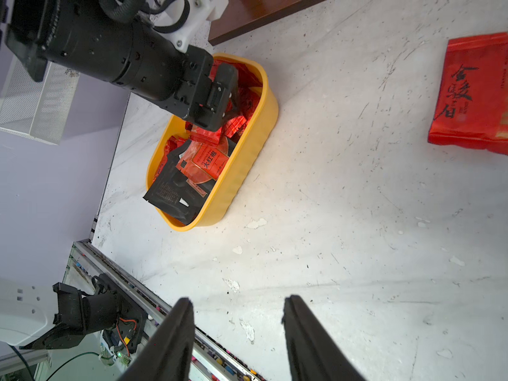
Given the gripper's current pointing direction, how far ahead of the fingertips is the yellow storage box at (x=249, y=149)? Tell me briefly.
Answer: Roughly 219 millimetres.
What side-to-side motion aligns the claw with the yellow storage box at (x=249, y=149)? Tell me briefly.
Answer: 14 millimetres to the right, approximately.
